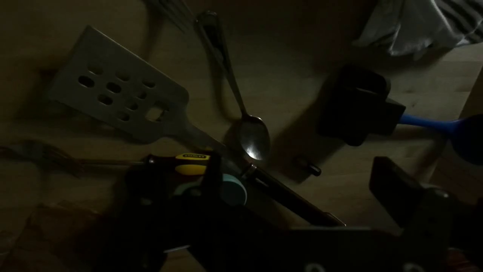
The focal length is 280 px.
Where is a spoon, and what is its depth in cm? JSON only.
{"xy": [252, 131], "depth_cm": 37.0}
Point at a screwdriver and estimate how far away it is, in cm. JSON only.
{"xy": [188, 163], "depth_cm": 35.3}
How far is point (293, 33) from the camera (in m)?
0.33
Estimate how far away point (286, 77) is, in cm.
35.7
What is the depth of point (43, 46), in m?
0.27
